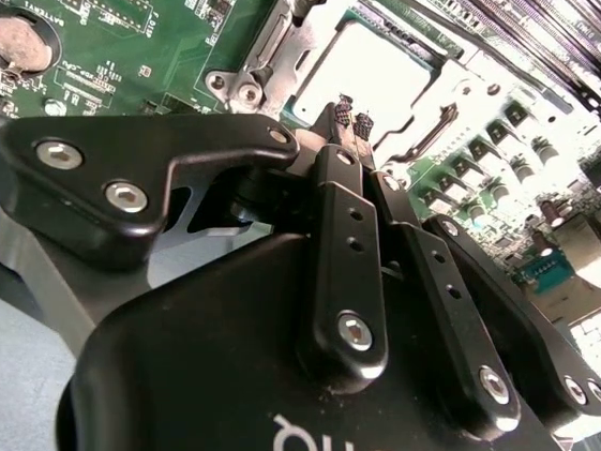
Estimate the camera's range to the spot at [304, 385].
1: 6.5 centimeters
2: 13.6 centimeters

1: 6.5 centimeters

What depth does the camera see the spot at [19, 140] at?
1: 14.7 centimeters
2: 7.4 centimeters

2: 7.4 centimeters

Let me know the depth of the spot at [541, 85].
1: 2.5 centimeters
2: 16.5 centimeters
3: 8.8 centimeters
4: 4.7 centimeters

2: 16.5 centimeters

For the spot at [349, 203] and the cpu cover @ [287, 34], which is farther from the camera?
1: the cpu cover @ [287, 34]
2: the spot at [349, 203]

1: the cpu cover @ [287, 34]

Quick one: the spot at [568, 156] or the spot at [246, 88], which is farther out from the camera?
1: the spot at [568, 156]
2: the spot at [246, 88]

1: the spot at [568, 156]

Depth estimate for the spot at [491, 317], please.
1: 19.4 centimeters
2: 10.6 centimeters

2: 10.6 centimeters

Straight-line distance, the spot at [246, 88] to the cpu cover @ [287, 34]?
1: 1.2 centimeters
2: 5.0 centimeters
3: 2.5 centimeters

3: 2.5 centimeters

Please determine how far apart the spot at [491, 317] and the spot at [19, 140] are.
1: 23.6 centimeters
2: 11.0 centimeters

2: 11.0 centimeters

